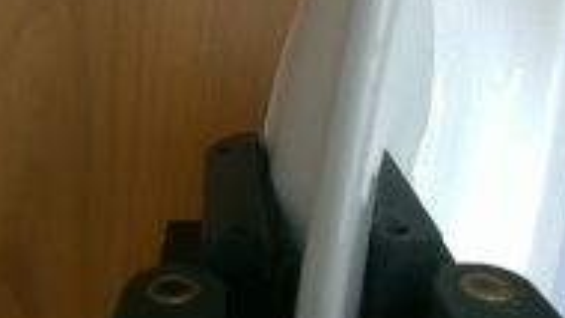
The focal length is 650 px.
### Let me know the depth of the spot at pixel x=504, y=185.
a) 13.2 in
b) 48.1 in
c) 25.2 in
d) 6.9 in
d

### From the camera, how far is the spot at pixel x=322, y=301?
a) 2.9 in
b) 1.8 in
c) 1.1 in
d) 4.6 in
a

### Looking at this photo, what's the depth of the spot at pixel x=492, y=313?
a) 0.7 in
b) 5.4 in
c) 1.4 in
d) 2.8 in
d

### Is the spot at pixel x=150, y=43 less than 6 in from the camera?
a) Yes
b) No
b

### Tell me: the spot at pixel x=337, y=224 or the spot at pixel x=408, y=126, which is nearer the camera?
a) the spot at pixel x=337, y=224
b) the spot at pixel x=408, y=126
a

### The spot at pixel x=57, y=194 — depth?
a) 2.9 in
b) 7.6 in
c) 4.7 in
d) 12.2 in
b

